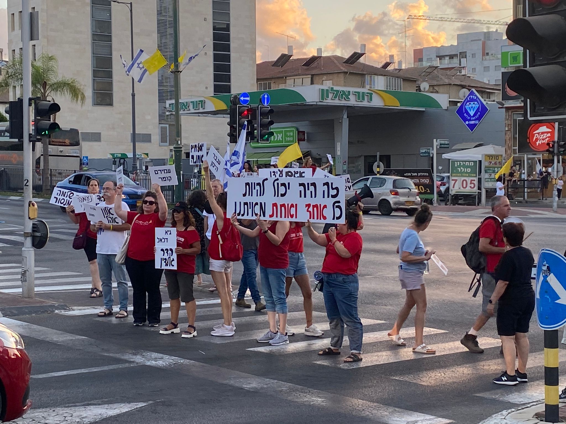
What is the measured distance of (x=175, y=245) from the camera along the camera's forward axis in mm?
9914

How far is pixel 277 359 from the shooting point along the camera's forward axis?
8609 millimetres

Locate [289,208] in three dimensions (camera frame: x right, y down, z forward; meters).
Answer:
(0.08, -0.04, 9.09)

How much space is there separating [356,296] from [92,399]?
10.8ft

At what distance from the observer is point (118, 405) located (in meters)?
6.62

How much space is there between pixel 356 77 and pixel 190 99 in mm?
32319

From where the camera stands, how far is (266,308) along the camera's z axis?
10414mm

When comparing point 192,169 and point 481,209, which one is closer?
point 481,209

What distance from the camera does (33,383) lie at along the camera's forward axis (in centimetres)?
729

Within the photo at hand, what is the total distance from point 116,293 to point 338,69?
64596 mm

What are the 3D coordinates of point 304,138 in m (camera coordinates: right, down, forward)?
(1.54, -5.26, 55.09)

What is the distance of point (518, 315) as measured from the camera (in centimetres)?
768

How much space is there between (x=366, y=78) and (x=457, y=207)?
42511 millimetres

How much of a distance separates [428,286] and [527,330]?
6.63 meters

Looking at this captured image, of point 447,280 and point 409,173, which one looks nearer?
point 447,280

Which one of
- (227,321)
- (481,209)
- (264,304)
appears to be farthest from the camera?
(481,209)

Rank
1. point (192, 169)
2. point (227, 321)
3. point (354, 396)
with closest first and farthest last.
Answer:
point (354, 396) < point (227, 321) < point (192, 169)

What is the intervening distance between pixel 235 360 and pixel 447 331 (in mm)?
3316

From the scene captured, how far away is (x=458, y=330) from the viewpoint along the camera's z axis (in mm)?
10453

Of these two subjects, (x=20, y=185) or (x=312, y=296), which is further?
(x=20, y=185)

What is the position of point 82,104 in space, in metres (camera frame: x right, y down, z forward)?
(-14.72, -7.90, 56.44)

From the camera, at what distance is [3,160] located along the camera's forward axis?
49688 mm

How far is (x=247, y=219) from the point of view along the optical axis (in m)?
11.5
